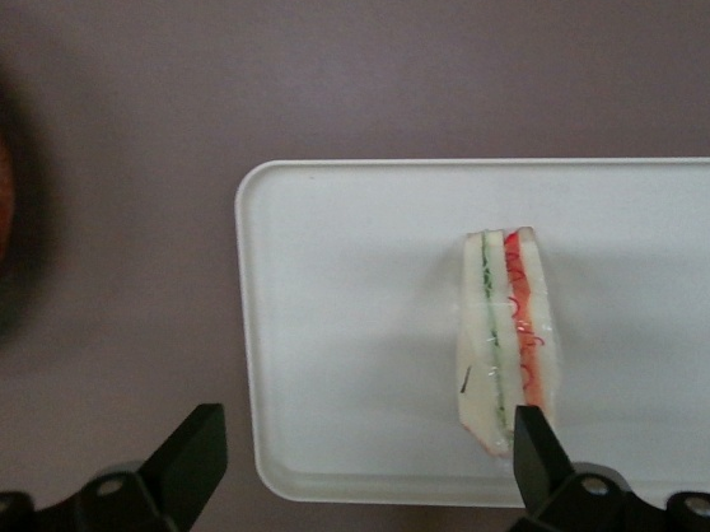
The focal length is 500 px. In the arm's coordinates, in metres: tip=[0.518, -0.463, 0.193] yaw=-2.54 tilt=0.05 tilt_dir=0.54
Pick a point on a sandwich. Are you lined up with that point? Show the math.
Sandwich: at (505, 337)
Spot straight below the gripper: (406, 282)
Offset right in the image: about 0.063 m
Offset up in the image: about -0.020 m
Image right, in the arm's axes = (cos(yaw), sin(yaw)) = (cos(-2.54), sin(-2.54)) = (-0.824, -0.566)
Image up, in the arm's axes = (-sin(yaw), cos(yaw)) = (0.566, -0.824)
Move = offset right * image right + offset up * image up = 0.063 * (-0.824, -0.566) + (-0.020) * (0.566, -0.824) = (-0.063, -0.019) m
New position = tip + move = (0.518, -0.463) + (-0.063, -0.019) = (0.455, -0.482) m
Length of the move = sqrt((-0.063)^2 + (-0.019)^2) = 0.066 m
Lined up (within 0.02 m)? 0.066 >= 0.02, so no
